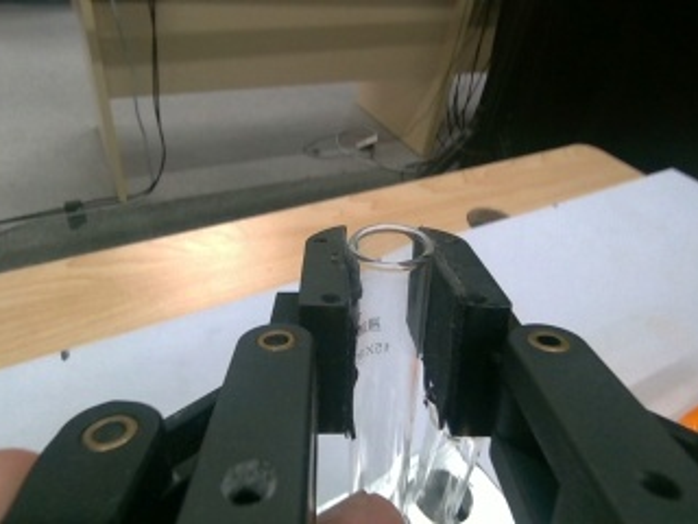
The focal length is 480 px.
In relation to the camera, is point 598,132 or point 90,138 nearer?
point 598,132

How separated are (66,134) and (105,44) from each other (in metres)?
0.728

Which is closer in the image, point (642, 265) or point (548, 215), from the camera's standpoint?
point (642, 265)

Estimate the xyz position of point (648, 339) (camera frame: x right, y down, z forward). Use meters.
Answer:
(0.198, 0.051, 0.317)

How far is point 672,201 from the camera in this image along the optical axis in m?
0.464

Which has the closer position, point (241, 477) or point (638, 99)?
point (241, 477)

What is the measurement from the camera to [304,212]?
0.408 m

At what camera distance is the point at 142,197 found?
4.921ft

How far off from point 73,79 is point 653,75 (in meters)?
2.266

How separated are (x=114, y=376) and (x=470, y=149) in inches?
56.77

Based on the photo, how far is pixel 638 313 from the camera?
33.4 cm

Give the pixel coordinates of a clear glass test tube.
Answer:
[389,328]

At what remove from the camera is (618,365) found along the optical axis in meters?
0.295

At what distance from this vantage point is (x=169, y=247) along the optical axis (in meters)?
0.351

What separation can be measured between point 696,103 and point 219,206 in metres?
1.273

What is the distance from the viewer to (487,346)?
82 mm

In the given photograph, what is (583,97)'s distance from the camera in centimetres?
128.3

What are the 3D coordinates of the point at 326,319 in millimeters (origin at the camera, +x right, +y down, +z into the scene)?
(-4, 10, 82)
